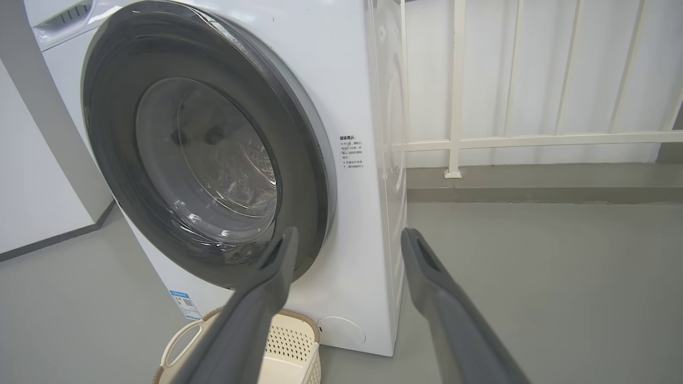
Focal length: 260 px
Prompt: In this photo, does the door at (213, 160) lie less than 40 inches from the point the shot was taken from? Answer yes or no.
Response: Yes

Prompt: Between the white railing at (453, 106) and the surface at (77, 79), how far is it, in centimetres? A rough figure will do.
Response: Approximately 101 centimetres

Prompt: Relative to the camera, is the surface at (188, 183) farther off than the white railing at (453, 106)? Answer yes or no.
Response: No

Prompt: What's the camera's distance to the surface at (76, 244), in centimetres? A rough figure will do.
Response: Approximately 125 centimetres

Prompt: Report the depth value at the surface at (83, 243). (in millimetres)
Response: Approximately 1248 millimetres

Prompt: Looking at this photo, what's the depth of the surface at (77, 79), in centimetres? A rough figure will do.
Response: Approximately 41 centimetres

